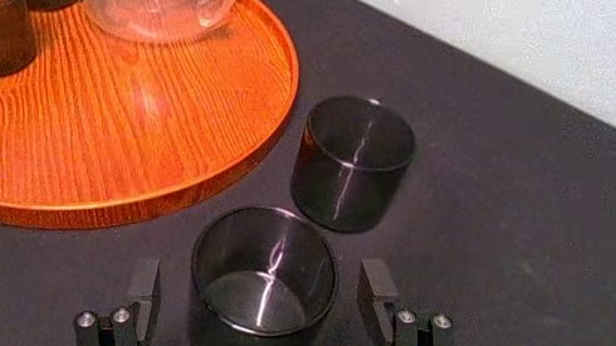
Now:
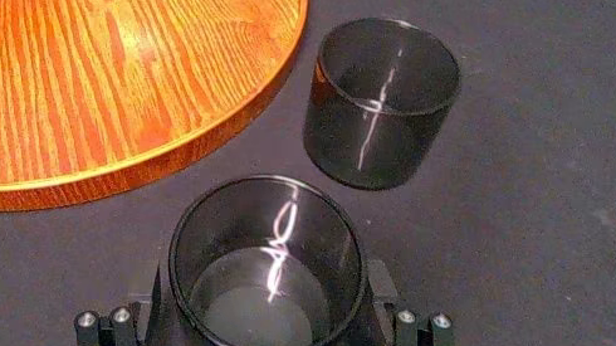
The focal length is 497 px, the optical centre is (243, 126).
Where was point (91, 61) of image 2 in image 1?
[117, 112]
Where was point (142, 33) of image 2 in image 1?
[160, 93]
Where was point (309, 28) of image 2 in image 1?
[299, 100]
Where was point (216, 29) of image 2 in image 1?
[222, 95]
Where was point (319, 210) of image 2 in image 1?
[305, 237]
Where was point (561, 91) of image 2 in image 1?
[498, 166]
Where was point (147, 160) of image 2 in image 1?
[165, 194]
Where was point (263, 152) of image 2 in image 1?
[257, 197]
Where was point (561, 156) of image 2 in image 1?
[495, 217]
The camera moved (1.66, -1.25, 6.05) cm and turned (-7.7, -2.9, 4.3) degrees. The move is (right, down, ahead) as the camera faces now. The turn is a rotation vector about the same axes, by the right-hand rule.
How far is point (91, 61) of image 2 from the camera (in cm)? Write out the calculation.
In image 1: (117, 112)
Lens distortion: small
Corrected for the turn = (117, 112) rotated by (7.7, 2.9, -4.3) degrees = (139, 54)
Parallax in x = 139 - 91 = 48 px
Pixels from centre = 139 - 243 = -104 px
Depth = (focal length · move right - pixels from centre · move ahead) / parallax = (497 · 1.66 - (-104) · 6.05) / 48 = (825.02 - (-629.2)) / 48 = 1454.22 / 48 = 30.3 cm
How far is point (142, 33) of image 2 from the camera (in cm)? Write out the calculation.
In image 1: (160, 93)
Lens distortion: small
Corrected for the turn = (160, 93) rotated by (7.7, 2.9, -4.3) degrees = (180, 31)
Parallax in x = 180 - 142 = 38 px
Pixels from centre = 180 - 243 = -63 px
Depth = (focal length · move right - pixels from centre · move ahead) / parallax = (497 · 1.66 - (-63) · 6.05) / 38 = (825.02 - (-381.15)) / 38 = 1206.17 / 38 = 31.7 cm
